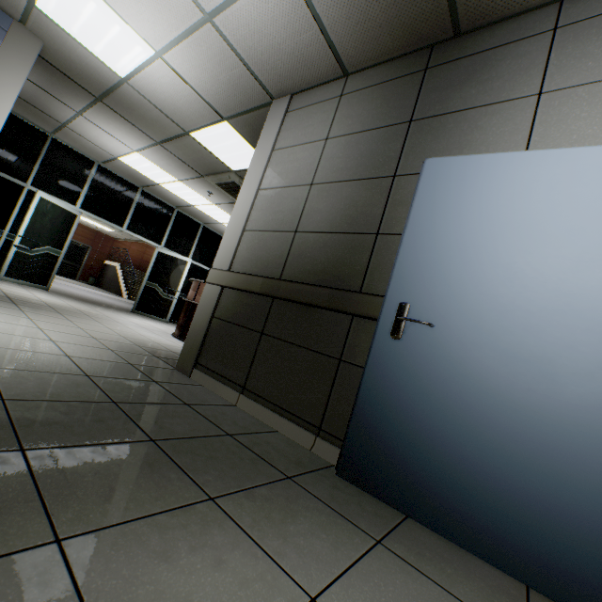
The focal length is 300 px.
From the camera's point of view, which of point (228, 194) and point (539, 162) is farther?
point (228, 194)

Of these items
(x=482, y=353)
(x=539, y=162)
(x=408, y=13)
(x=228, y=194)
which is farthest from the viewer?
(x=228, y=194)

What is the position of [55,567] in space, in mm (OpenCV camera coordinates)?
(-580, 632, 713)

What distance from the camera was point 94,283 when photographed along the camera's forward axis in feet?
60.4

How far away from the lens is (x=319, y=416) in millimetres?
2107

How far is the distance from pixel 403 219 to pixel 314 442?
1.69 m

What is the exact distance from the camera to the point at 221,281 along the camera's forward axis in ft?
10.2

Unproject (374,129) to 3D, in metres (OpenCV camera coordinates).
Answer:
(0.63, -1.47, 2.58)

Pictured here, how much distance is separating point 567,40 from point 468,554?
2.96 m

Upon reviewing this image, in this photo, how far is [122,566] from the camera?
0.77m

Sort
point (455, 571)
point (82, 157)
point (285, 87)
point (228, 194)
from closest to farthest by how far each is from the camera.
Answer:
point (455, 571) → point (285, 87) → point (228, 194) → point (82, 157)

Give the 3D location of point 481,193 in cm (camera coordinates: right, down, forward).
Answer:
(103, -61, 172)

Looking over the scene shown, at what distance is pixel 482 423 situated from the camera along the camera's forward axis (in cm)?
143

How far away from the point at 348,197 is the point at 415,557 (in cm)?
232

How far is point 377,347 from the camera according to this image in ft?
5.83

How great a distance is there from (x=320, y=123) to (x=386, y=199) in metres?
1.31

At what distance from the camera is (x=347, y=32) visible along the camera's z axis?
8.43 feet

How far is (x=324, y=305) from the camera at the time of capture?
2.29 m

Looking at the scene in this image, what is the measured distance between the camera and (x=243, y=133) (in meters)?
4.39

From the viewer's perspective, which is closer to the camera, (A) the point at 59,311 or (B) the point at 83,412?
(B) the point at 83,412

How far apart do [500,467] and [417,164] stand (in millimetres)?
1981

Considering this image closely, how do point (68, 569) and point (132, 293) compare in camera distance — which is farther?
point (132, 293)

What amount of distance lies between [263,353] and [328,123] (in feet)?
7.52
